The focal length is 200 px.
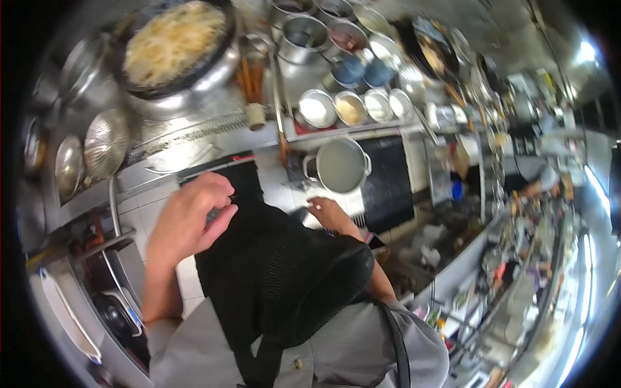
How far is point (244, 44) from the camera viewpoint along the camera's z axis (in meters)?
0.52

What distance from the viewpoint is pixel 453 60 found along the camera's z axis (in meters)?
0.88

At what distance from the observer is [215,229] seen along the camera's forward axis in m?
0.22

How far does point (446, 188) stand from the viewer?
1724 mm

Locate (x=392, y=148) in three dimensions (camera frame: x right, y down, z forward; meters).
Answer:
(0.677, -0.420, 1.819)

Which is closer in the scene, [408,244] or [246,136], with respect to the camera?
[246,136]

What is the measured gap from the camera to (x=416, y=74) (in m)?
0.83

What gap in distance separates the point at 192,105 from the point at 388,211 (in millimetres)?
1760

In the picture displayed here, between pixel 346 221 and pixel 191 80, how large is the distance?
67.6 cm

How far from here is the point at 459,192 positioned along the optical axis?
5.654 feet

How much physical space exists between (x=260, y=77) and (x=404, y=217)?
178.3 centimetres

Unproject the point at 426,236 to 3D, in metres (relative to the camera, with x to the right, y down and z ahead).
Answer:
(1.007, 0.428, 1.707)

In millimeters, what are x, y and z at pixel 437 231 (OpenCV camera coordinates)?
(1136, 398, 1714)

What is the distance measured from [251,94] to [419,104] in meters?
0.77

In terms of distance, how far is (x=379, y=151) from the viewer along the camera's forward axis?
69.50 inches

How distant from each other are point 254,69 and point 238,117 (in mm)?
184

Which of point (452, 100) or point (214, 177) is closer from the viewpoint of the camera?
point (214, 177)

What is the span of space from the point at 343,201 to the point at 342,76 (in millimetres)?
1197

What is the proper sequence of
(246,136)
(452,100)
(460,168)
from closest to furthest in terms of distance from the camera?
(246,136), (452,100), (460,168)

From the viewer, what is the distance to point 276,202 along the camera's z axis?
1.45 metres

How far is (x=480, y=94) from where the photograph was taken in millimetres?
1039

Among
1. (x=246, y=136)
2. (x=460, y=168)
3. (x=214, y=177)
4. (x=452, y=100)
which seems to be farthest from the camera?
(x=460, y=168)
